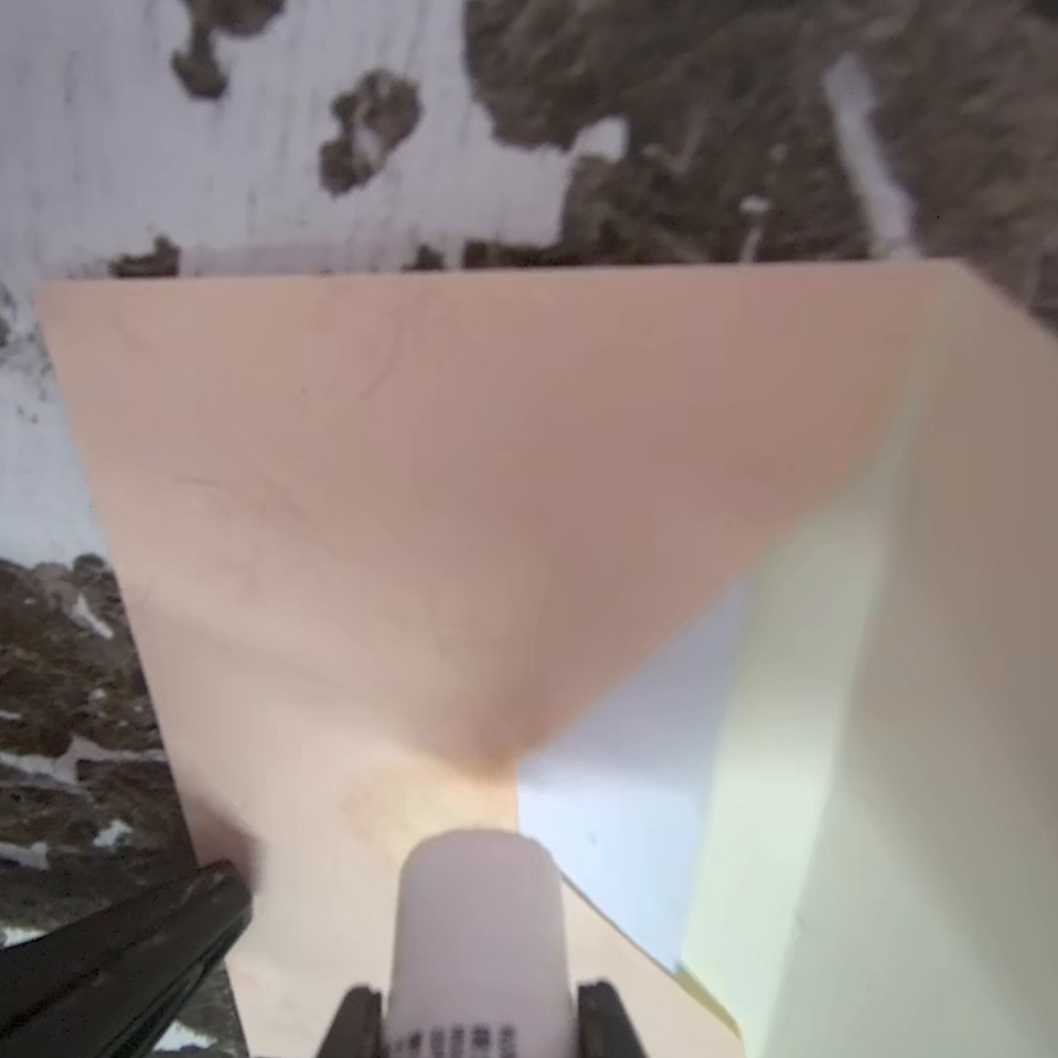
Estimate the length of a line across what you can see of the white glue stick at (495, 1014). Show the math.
Physical size ≈ 2.1 cm
Edge pixels: (386, 1014), (575, 1014)
Size in the image = 575 - 386 = 189 px
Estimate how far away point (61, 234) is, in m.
0.095
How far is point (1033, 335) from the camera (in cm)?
9.6
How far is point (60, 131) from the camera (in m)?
0.090
